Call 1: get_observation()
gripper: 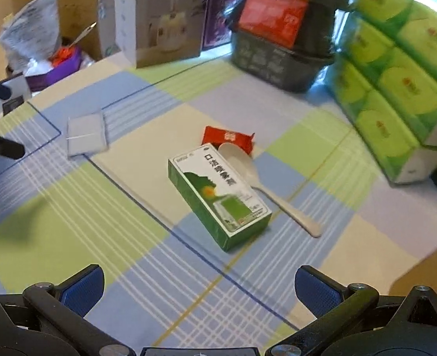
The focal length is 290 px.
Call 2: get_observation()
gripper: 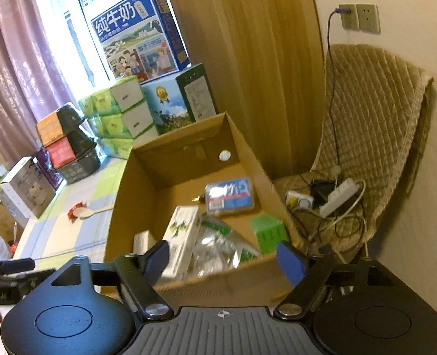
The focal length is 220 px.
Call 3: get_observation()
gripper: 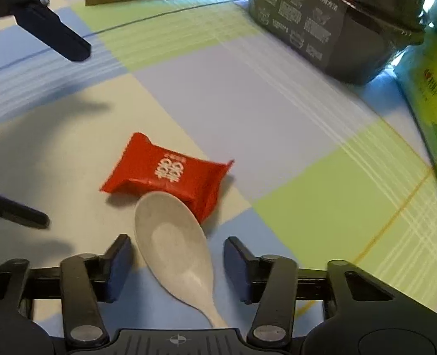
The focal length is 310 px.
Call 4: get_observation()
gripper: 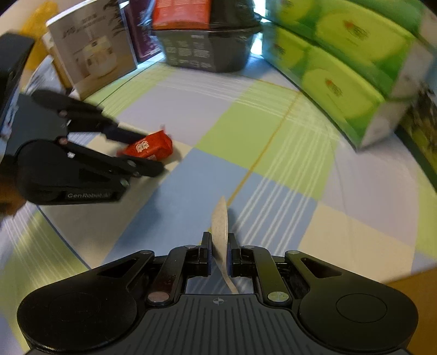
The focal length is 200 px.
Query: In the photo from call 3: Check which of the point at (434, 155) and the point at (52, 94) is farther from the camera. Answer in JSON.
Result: {"estimate": "point at (434, 155)"}
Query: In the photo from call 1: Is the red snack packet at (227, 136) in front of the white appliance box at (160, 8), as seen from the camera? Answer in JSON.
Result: {"estimate": true}
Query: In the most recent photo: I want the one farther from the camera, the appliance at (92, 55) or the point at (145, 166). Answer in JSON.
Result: {"estimate": "appliance at (92, 55)"}
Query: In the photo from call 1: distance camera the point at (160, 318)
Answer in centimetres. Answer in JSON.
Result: {"estimate_cm": 23.4}
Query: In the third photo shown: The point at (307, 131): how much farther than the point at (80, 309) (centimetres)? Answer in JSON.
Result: {"estimate_cm": 17.2}
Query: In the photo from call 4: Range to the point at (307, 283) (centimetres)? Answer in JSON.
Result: {"estimate_cm": 6.2}
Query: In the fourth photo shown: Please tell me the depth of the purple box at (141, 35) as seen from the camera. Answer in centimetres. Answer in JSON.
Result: {"estimate_cm": 30.2}
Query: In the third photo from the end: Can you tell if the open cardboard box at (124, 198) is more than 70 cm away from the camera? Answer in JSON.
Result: {"estimate": false}
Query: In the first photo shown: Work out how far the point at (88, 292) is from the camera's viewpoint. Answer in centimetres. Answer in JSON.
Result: {"estimate_cm": 10.2}
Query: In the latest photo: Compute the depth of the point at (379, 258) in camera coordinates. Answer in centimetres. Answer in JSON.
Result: {"estimate_cm": 14.6}
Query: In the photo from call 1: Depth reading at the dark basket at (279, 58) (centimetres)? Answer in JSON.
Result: {"estimate_cm": 45.5}
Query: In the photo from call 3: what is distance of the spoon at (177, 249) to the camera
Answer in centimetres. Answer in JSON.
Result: {"estimate_cm": 15.8}
